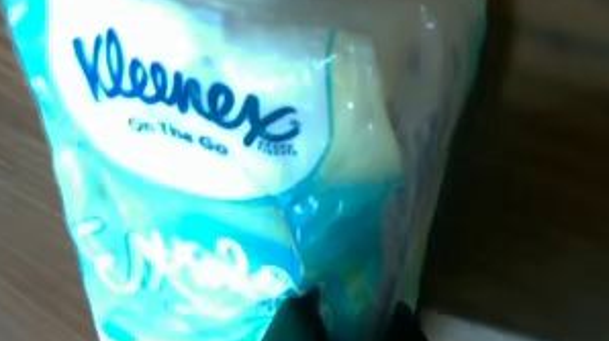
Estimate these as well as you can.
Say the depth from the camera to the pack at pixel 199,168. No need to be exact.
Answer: I'd estimate 77 millimeters.
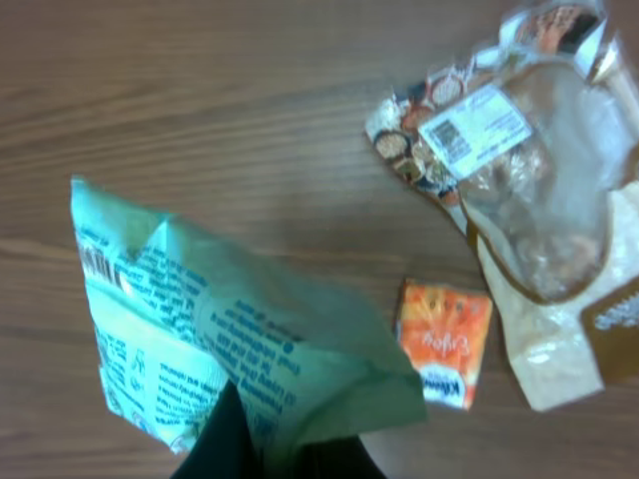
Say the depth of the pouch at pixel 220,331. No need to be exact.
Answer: I'd estimate 80 millimeters.
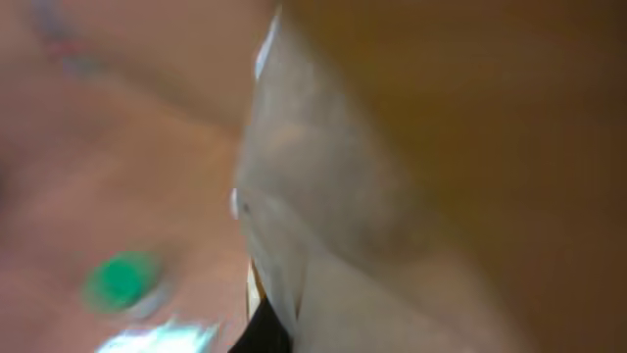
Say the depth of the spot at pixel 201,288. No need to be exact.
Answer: I'd estimate 473 millimeters.
